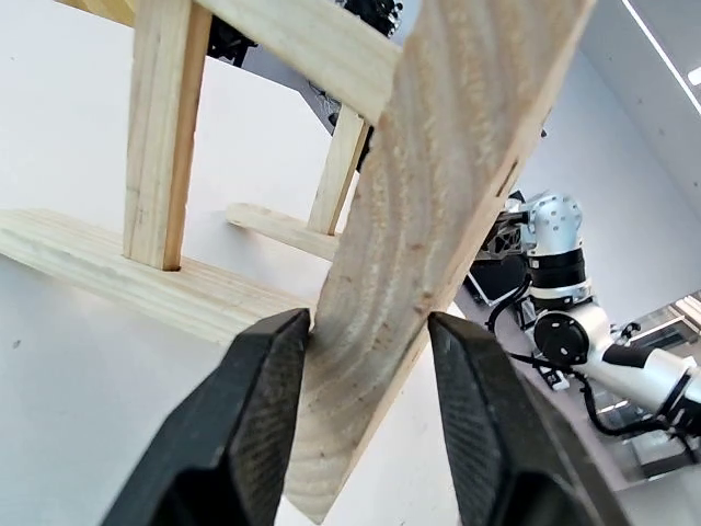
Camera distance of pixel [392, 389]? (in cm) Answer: Approximately 10.3 cm.
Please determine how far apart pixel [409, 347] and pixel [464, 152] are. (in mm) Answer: Approximately 52 mm.
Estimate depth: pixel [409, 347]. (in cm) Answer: Approximately 9.3 cm.
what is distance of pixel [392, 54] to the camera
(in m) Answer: Approximately 0.082 m.
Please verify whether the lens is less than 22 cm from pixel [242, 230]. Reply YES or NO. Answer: NO.
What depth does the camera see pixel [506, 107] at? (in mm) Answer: Approximately 71 mm.
